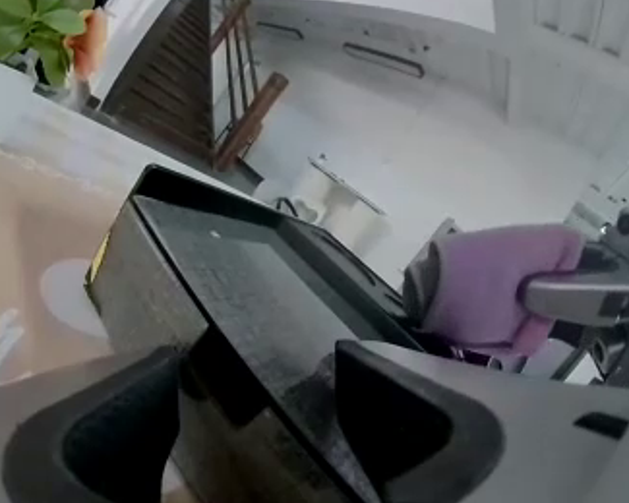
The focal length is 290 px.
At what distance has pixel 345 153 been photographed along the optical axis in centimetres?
349.3

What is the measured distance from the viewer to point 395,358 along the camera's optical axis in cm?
9.7

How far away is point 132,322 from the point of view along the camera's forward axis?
0.115m

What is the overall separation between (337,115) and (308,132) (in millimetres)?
452

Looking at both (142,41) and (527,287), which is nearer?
(527,287)

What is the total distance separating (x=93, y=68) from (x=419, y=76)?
11.466 ft

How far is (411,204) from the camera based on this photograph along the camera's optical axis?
3161 mm

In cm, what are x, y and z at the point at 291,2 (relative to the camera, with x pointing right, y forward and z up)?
(-18.0, 298.9, 321.3)

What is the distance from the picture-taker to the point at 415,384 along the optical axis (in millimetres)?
82

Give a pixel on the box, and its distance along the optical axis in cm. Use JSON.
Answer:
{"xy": [229, 287], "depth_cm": 12.5}

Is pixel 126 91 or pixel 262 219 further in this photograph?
pixel 126 91

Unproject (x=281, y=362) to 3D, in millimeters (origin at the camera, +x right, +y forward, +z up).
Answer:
(-11, 107, -41)

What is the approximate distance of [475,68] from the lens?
260.6 centimetres

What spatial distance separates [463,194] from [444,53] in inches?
60.86

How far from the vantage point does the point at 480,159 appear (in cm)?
286.5

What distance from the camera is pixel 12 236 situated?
0.110 metres

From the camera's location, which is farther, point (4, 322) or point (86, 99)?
point (86, 99)

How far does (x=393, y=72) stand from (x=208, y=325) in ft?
13.202
